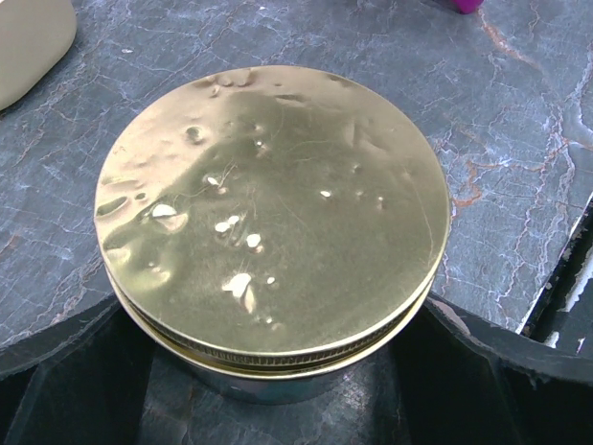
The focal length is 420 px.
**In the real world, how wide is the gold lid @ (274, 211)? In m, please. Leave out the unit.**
0.077

